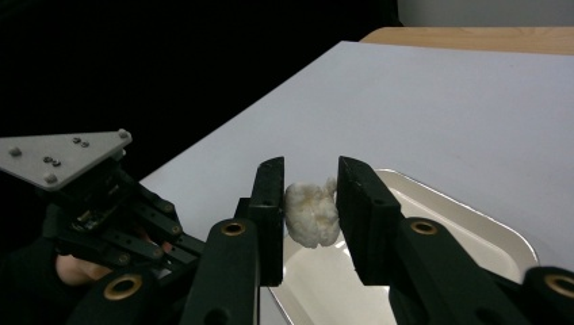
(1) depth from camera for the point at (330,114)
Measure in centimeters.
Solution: 42.3
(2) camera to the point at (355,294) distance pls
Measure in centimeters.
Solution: 21.6
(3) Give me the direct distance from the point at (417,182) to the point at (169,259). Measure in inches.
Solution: 8.2
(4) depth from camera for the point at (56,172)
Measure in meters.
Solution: 0.190
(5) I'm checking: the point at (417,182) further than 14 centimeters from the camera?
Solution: yep
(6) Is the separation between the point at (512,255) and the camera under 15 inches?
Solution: yep
